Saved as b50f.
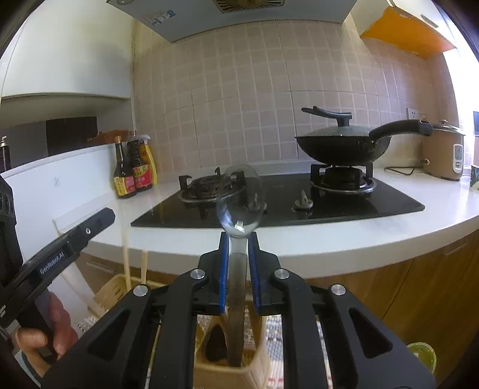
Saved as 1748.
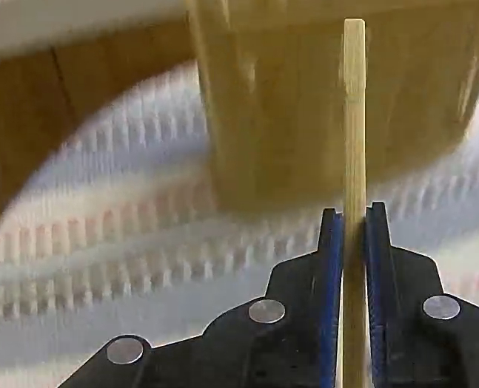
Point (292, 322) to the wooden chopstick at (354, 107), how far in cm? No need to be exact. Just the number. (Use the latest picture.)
7
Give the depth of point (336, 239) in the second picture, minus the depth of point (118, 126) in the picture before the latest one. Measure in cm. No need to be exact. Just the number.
-72
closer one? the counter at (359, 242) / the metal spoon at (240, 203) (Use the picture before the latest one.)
metal spoon
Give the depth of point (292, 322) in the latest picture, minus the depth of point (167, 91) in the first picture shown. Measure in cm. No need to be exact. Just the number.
-68
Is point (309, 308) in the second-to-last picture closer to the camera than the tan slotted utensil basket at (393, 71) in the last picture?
yep
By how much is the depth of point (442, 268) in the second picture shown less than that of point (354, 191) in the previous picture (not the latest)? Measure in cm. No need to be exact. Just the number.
16
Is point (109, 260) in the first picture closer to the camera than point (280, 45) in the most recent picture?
nope
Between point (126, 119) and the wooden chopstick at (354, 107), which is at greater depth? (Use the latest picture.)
point (126, 119)
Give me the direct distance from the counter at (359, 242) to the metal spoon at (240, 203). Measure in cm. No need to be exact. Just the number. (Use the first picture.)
22
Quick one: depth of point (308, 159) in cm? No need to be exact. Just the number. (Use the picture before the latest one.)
76
